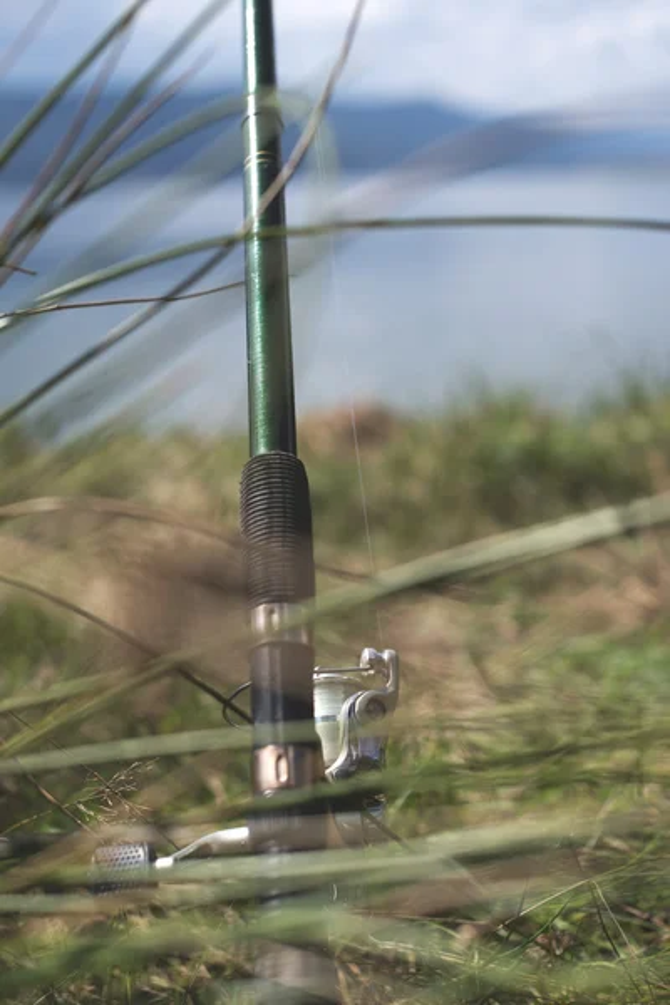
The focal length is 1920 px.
**What's the camera's distance to the black foam grip? Use inches. Number only.**
28

**please estimate depth for the fishing reel
Use inches. Number only.**
30

**At what distance from the camera does the spot at (255, 575) appear? Use inches. Number only.**
27

**what is distance of the spot at (263, 344) to the camera
Use inches. Number only.**
29

**Using depth, how far is the fishing reel at (342, 762) from the black foam grip at (277, 530)? Use inches. Number only.**
4

**How far does the camera sit from the spot at (262, 396)? Use inches. Number only.**
30

